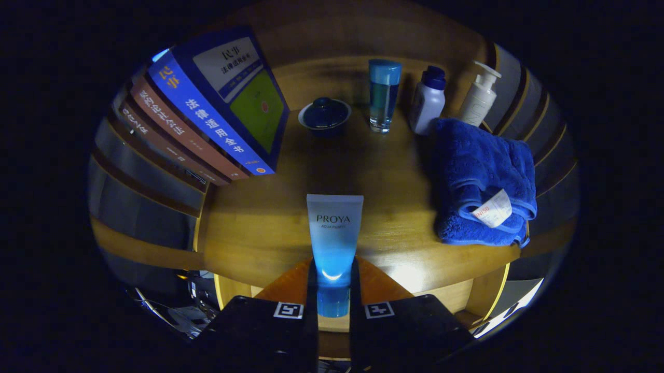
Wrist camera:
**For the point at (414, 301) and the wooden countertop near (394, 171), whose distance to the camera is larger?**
The wooden countertop near (394, 171)

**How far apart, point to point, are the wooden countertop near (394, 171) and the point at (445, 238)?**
11.9 cm

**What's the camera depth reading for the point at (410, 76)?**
19.5 cm

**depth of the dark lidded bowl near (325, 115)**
21.1 cm

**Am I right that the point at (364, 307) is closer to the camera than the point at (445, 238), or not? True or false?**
True

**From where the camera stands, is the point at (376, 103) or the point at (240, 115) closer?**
The point at (240, 115)

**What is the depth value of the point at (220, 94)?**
11.1 cm

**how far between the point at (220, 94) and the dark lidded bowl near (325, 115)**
14.3 cm

